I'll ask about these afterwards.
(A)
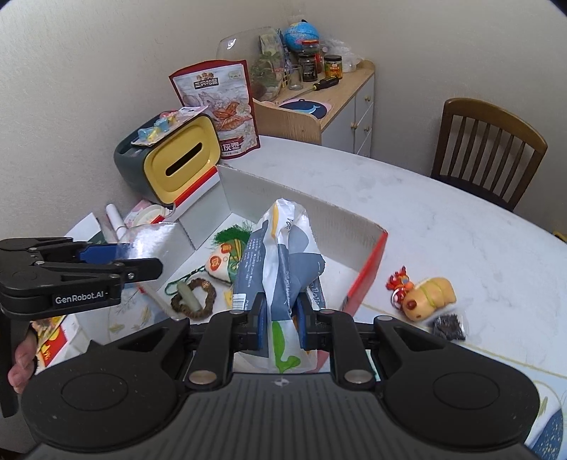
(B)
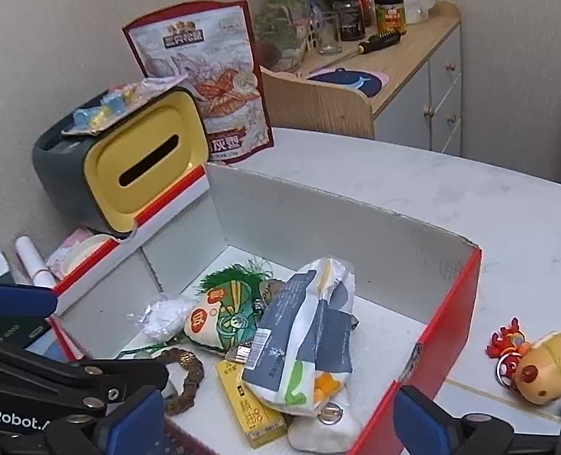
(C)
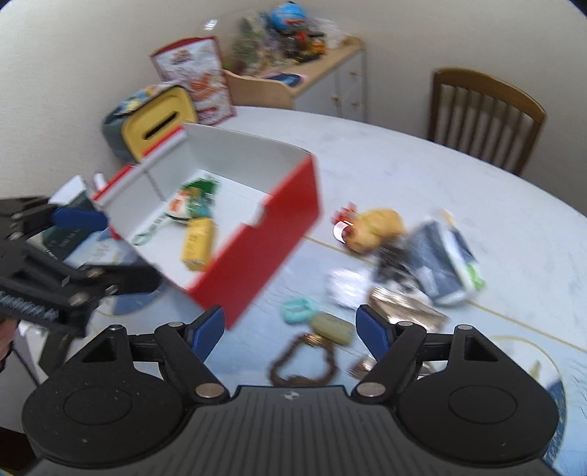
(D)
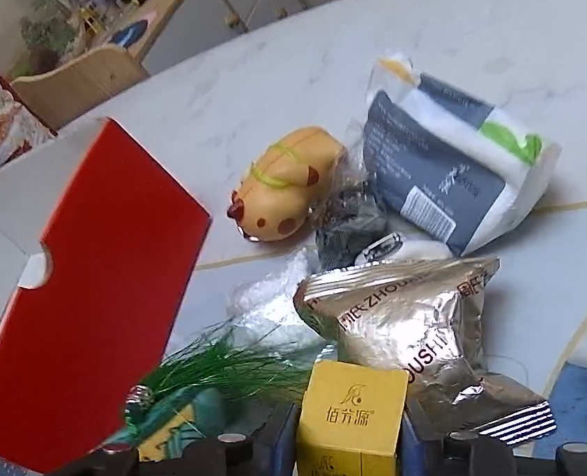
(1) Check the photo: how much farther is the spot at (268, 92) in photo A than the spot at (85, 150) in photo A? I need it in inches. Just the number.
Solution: 10.6
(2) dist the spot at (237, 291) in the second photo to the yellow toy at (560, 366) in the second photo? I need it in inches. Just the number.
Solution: 10.7
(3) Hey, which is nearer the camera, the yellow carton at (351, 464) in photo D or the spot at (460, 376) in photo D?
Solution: yellow carton at (351, 464) in photo D
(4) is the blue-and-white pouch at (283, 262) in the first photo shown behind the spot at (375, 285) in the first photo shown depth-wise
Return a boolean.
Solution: False
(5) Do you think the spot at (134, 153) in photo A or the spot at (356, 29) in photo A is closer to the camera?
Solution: spot at (134, 153) in photo A
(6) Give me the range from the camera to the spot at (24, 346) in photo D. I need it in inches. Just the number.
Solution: 9.3
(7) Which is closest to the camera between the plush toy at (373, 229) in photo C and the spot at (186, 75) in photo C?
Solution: plush toy at (373, 229) in photo C
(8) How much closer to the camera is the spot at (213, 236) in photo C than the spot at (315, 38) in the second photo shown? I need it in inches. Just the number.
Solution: 19.2
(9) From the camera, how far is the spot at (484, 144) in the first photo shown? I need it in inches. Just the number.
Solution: 29.4
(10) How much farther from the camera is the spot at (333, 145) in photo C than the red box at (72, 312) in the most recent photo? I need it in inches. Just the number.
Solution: 8.7
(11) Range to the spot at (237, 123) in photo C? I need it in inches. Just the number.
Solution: 23.4
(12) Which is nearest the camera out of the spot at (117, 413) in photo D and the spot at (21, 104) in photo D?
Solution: spot at (117, 413) in photo D
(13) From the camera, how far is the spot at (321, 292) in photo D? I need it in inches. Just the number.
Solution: 8.8
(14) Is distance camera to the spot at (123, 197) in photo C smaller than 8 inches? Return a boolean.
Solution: False
